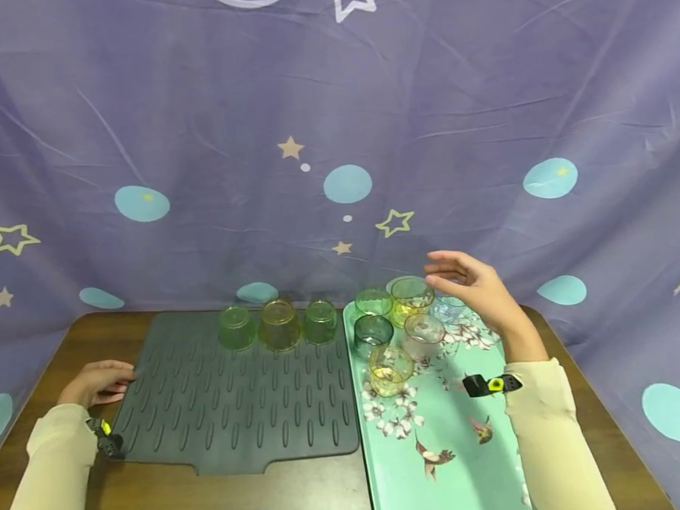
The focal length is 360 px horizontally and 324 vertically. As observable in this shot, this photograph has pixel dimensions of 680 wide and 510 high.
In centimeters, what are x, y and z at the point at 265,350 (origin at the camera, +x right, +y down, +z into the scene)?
(-14.5, 20.5, 68.9)

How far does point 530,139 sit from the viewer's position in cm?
54.3

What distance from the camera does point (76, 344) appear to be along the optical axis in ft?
2.171

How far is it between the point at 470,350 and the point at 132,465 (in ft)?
2.034

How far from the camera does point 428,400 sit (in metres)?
0.645

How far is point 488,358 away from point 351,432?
31.1 centimetres

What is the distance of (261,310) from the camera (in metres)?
0.654

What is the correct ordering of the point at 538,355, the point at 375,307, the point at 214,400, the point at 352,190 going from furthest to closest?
the point at 375,307
the point at 214,400
the point at 352,190
the point at 538,355

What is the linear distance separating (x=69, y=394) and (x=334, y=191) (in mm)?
499

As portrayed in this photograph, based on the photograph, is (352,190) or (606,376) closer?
(352,190)

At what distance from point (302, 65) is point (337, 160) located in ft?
0.470

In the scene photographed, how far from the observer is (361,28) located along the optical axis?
397 mm

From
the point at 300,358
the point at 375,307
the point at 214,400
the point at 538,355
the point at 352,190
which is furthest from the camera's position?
the point at 375,307

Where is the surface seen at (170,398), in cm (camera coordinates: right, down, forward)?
(-29.3, 27.7, 60.2)

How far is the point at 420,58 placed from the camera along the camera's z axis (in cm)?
41.9

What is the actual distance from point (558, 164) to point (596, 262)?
227 mm

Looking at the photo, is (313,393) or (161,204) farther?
(313,393)

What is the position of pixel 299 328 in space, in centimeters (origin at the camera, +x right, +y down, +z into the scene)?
(-8.0, 16.2, 70.8)

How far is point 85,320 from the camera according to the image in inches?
27.48

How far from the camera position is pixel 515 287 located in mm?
808

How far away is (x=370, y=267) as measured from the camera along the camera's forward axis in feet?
2.269

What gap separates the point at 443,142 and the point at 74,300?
2.394 ft

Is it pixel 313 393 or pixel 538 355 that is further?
pixel 313 393
